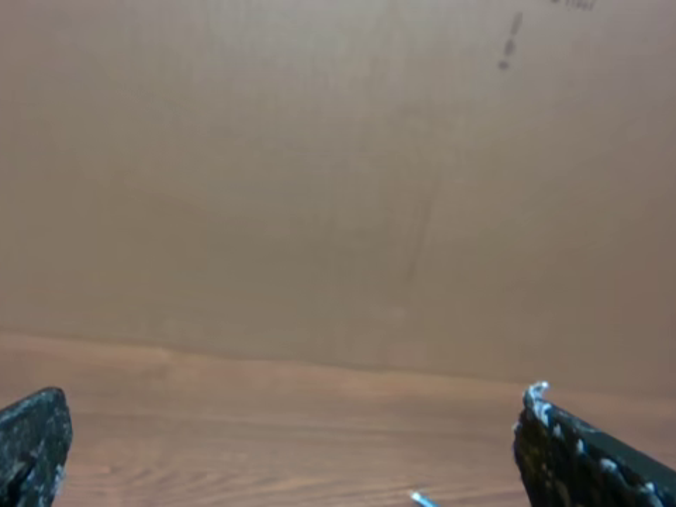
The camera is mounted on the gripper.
What's the length of the vector from the surface at 59,165 to the surface at 614,359?
[a] 443.9 centimeters [b] 101.9 centimeters [c] 926.4 centimeters [d] 212.7 centimeters
[b]
Okay, how far behind the surface at 140,416 does the surface at 614,359 sit?
[a] 18.2 centimeters [b] 34.7 centimeters [c] 9.6 centimeters
[b]
Tell me how far into the scene the surface at 368,152 sits, measured from the camera.
[a] 45.2 centimeters [b] 29.6 centimeters [c] 105.5 centimeters [d] 69.1 centimeters
[d]
How far is the surface at 183,193 from me, looking through this camera?
[a] 65.6 centimeters [b] 299.8 centimeters [c] 30.7 centimeters [d] 140.3 centimeters
[a]
Is the surface at 73,144 nearer than 29 centimeters to the camera or not?
[a] Yes [b] No
[b]
What's the 3D distance the surface at 368,152 to the surface at 73,144?
[a] 42.1 centimeters [b] 19.5 centimeters
[a]
I need the actual distance from the surface at 140,416 to the surface at 92,420, not the on-screen one.
[a] 9.1 centimeters [b] 5.7 centimeters
[b]
How far does the camera sit from the surface at 92,420?
[a] 186.5 centimeters [b] 53.8 centimeters [c] 100.1 centimeters
[b]
